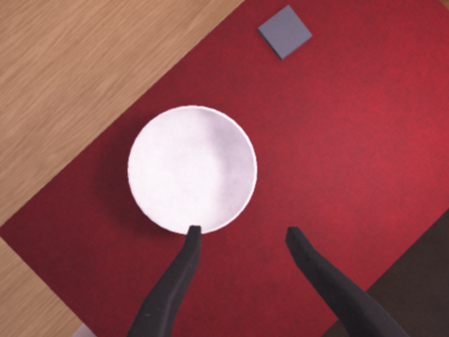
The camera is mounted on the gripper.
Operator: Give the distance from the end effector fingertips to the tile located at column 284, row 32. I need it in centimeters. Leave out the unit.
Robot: 38
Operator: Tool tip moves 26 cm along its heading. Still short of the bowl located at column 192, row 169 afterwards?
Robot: No.
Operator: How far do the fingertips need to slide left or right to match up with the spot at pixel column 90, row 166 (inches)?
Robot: left: 10
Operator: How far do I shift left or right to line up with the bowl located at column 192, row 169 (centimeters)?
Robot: left: 6
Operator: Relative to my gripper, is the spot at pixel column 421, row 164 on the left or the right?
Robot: right
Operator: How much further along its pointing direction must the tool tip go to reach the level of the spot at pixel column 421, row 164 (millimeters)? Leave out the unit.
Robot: 218
